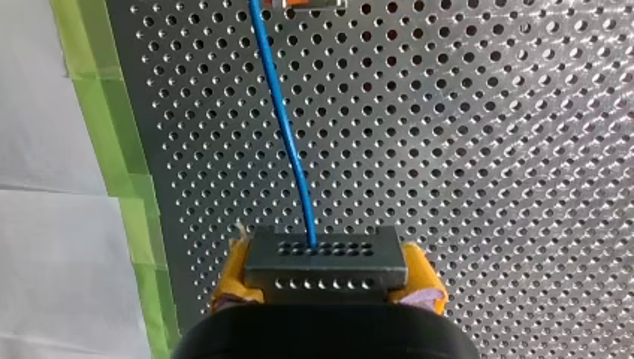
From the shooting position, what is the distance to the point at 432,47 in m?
0.36

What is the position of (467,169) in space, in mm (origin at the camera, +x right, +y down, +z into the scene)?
(132, -20, 401)

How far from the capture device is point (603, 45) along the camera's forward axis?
34.2 cm

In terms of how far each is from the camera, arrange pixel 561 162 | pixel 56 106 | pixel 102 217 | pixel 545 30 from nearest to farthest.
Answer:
1. pixel 545 30
2. pixel 561 162
3. pixel 56 106
4. pixel 102 217

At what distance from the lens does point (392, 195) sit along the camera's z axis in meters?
0.42

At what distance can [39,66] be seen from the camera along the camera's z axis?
0.41m

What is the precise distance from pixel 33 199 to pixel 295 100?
1.011ft

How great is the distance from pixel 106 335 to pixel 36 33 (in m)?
0.36

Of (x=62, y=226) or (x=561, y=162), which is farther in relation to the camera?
(x=62, y=226)

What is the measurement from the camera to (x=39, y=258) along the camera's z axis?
524mm

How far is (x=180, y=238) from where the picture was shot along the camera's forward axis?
0.47 m

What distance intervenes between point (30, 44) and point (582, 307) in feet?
1.90

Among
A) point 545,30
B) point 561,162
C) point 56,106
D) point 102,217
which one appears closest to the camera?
point 545,30

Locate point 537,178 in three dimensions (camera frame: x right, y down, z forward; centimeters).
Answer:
(19.2, -1.2, 39.7)

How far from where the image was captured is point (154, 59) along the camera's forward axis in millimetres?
390

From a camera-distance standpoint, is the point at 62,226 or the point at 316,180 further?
the point at 62,226

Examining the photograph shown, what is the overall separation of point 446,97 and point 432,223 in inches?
4.77

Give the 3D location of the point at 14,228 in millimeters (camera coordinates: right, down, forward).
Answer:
(-341, 40, 505)

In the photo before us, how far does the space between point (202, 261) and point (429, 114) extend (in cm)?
28.1

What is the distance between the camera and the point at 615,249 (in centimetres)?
41.8

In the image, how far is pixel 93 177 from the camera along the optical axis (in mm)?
454

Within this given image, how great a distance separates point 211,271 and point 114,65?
22.7cm

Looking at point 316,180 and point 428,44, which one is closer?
point 428,44
